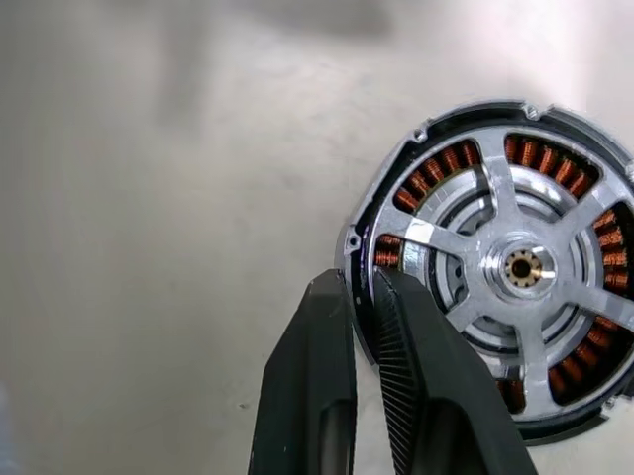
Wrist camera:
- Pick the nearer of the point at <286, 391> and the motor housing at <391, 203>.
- The point at <286, 391>, it seems.
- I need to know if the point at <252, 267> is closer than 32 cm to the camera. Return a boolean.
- true
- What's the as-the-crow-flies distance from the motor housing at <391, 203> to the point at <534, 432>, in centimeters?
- 7 cm
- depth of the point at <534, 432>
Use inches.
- It's roughly 4 in from the lens.
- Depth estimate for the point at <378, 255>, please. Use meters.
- Estimated at 0.11 m.
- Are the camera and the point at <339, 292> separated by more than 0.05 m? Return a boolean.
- true
